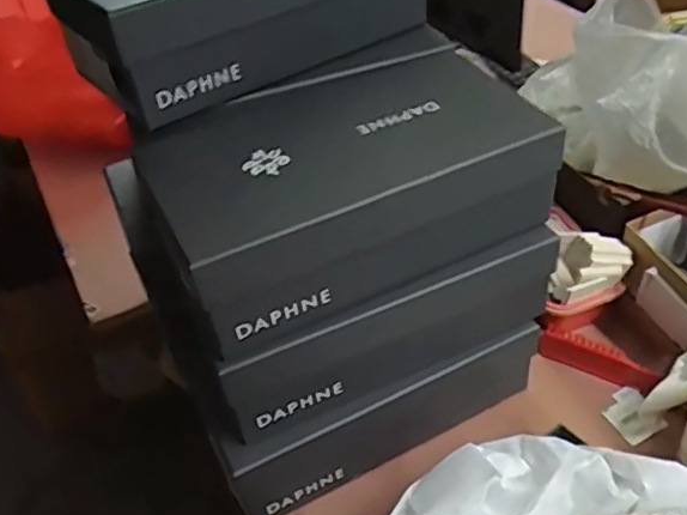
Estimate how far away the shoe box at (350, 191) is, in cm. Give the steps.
Endpoints: (181, 282), (554, 119)
Actual size ≈ 34.0 cm
Size in the image = √((554 − 181)² + (282 − 119)²) = 407 px
Focal length ≈ 700 px
Distance = focal length × actual size / size in the image = 700 × 34.0 / 407 = 58.5 cm
